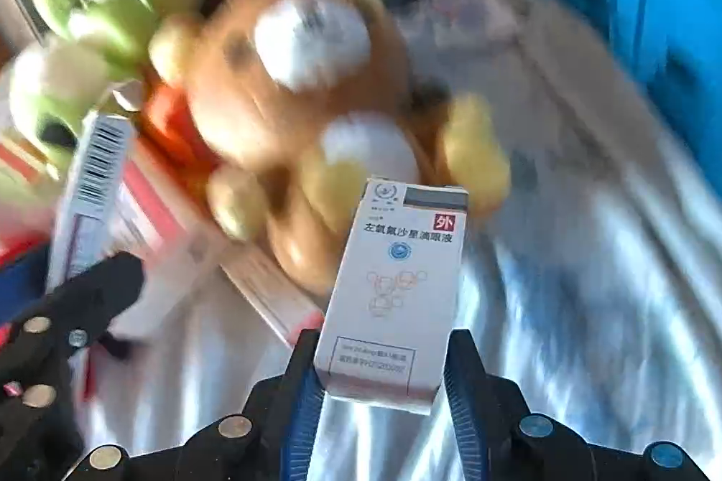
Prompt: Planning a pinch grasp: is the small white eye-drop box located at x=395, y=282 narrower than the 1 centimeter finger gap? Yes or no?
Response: No

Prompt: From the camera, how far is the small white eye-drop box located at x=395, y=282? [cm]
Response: Around 11.3 centimeters

